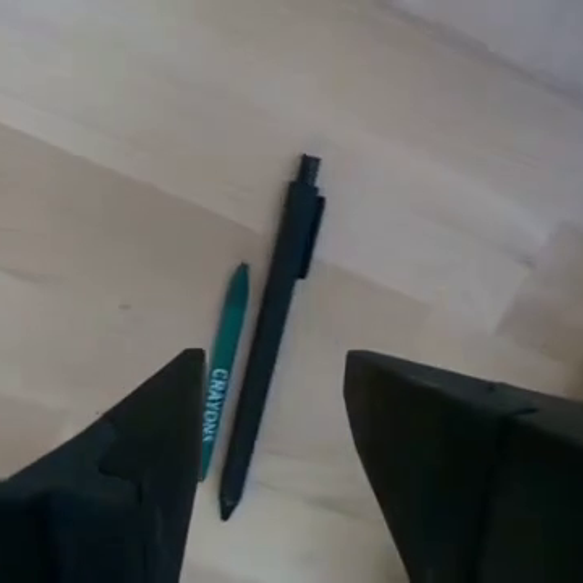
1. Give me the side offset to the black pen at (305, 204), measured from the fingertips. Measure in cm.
1.5 cm to the right
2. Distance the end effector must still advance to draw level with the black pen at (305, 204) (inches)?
approximately 3.0 in
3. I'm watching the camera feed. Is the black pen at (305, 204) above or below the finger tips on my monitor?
above
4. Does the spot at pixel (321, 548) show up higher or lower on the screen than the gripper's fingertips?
lower
